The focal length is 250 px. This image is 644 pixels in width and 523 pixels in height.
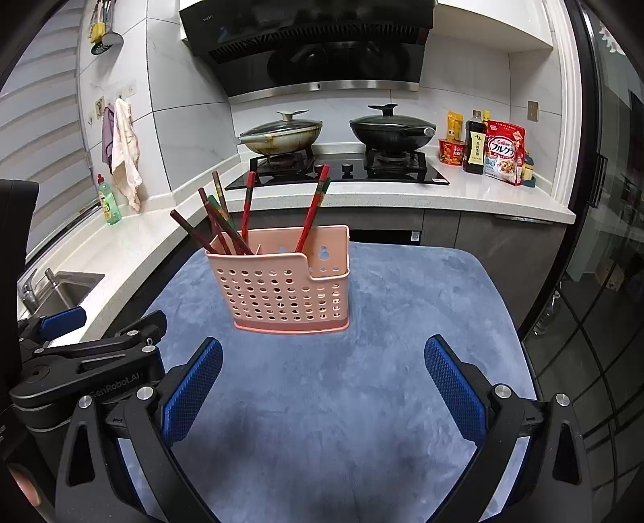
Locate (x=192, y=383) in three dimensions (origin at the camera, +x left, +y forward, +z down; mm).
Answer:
(51, 80, 44)

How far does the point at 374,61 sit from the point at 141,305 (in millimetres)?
1162

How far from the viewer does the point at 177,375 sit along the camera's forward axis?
0.078 m

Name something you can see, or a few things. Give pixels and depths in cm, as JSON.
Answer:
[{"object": "blue cloth", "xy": [382, 322], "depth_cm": 37.5}, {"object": "pink perforated utensil holder", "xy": [284, 290], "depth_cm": 31.7}]

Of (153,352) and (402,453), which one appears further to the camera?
(402,453)

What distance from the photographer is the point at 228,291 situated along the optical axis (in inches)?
13.13

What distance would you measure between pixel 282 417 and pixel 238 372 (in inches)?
3.70

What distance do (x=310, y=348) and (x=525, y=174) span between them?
1057 millimetres

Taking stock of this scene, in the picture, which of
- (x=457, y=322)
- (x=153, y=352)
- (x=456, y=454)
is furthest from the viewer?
(x=457, y=322)

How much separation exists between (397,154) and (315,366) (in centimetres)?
80.7

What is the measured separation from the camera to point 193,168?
0.821 m

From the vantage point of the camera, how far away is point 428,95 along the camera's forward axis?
88.0cm

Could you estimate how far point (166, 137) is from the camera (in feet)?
2.086

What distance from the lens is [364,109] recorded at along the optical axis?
0.978 meters

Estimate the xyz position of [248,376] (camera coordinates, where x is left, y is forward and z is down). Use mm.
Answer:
(103, 311, 146)

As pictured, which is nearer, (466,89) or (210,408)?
(210,408)

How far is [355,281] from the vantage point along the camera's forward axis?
0.457m

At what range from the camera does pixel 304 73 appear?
82.1 centimetres
